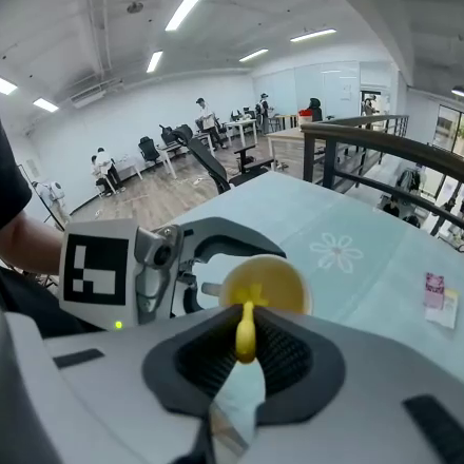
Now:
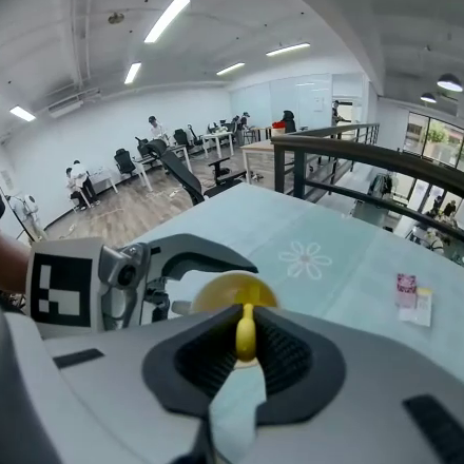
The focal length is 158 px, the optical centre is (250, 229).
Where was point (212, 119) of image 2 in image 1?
[235, 107]
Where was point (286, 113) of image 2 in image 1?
[312, 100]
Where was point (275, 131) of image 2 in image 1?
[302, 119]
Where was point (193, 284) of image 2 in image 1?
[222, 267]
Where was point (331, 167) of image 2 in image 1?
[359, 158]
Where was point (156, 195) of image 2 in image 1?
[180, 182]
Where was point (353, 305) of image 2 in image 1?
[382, 300]
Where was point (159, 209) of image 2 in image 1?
[184, 196]
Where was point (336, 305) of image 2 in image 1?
[366, 299]
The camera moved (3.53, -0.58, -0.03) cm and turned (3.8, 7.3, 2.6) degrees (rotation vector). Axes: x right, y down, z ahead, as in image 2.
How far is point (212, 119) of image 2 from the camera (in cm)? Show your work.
In image 1: (235, 107)
Lens distortion: too large to triangulate
Depth: about 519.4 cm
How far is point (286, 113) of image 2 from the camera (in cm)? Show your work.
In image 1: (312, 100)
Lens distortion: too large to triangulate
Depth: about 256.6 cm
